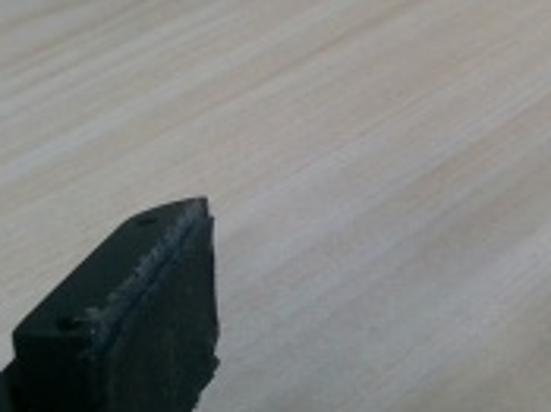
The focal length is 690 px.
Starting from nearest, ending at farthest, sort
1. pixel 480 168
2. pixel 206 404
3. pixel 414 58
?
1. pixel 206 404
2. pixel 480 168
3. pixel 414 58

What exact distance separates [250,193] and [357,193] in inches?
0.92

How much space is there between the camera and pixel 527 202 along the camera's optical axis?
0.147 metres

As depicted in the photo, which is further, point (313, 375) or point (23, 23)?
point (23, 23)

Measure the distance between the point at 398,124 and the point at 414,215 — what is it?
2.6cm

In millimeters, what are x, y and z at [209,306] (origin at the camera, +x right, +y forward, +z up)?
(-8, 95, -14)

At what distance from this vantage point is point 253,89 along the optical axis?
0.556 feet

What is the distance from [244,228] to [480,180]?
54 mm

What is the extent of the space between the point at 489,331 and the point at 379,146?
5.1 centimetres

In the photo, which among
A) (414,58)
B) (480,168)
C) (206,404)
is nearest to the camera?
(206,404)

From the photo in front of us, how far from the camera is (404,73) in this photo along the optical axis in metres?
0.170

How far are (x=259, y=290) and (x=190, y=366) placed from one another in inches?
2.01

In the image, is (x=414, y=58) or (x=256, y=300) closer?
(x=256, y=300)

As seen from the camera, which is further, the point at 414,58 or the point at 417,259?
the point at 414,58

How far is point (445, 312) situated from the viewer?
13.4cm

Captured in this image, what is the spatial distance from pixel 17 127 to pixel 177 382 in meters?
0.101

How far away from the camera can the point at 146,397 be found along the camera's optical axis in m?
0.076

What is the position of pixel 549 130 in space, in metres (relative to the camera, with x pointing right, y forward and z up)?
(0.067, 0.158, 0.018)

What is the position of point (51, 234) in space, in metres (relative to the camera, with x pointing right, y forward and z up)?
(-0.045, 0.150, -0.006)

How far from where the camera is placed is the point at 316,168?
0.510 ft

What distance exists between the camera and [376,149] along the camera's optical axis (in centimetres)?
15.8

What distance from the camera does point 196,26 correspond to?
0.182 m

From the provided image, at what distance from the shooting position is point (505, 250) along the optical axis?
141 mm
